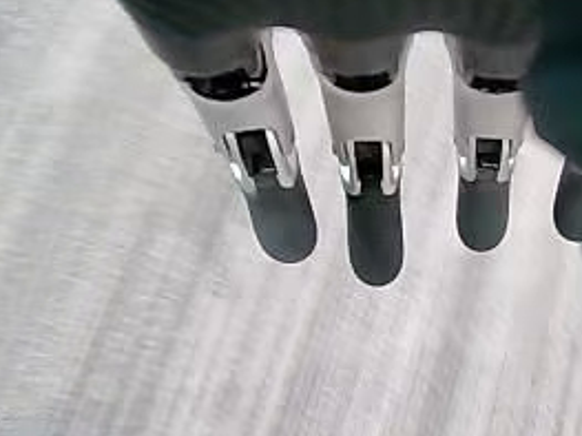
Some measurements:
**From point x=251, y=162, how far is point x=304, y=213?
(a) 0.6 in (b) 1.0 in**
(b)

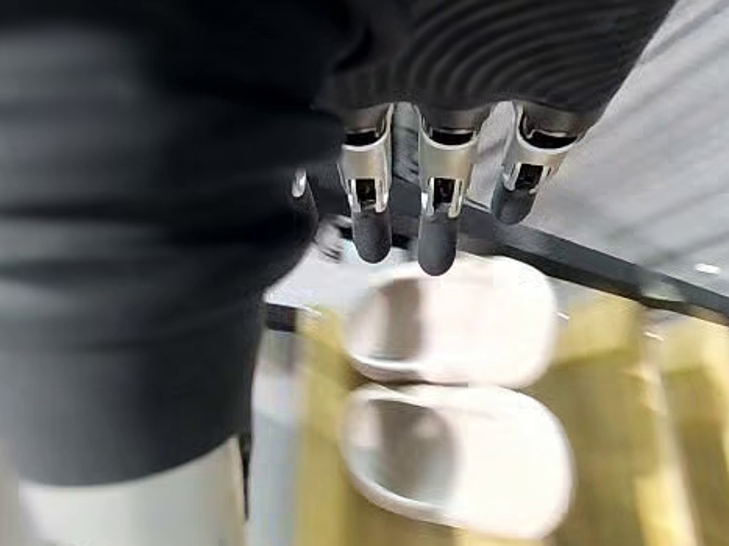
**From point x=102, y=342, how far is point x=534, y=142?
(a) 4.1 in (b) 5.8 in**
(a)

